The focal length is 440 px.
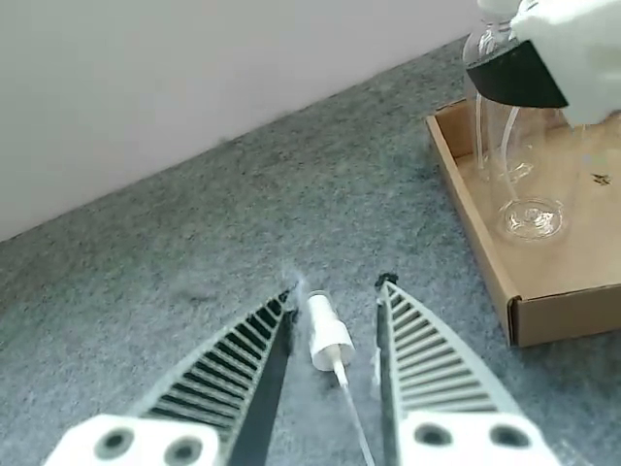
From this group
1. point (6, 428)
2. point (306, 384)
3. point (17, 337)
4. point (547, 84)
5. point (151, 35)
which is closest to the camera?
point (547, 84)

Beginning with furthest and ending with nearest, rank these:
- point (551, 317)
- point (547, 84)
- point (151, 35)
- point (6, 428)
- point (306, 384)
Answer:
point (151, 35), point (6, 428), point (306, 384), point (551, 317), point (547, 84)

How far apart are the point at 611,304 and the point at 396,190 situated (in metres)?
0.153

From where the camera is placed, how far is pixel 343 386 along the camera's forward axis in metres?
0.214

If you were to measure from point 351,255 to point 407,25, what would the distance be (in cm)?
24.9

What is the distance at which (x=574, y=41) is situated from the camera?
113 mm

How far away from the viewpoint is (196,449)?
0.244 ft

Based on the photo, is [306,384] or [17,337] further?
[17,337]

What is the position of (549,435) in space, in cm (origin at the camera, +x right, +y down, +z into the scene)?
(9.8, 8.3, 17.9)

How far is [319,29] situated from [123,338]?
30.1cm

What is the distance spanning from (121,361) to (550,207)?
0.280m

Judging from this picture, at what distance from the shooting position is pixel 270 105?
424 millimetres

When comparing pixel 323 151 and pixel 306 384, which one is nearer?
pixel 306 384

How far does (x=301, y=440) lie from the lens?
0.212 metres

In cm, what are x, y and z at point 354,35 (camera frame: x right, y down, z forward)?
(4.1, -17.9, 40.1)

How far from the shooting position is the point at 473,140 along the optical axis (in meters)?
0.288

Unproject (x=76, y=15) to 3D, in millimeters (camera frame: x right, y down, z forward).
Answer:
(-184, -170, 344)

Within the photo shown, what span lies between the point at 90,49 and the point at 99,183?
5.16 inches

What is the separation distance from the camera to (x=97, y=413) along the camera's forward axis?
264 mm

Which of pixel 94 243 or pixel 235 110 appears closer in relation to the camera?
pixel 94 243

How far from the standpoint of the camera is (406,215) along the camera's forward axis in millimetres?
288

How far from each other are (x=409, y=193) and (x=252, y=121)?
7.82 inches

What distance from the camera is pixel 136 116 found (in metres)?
0.405
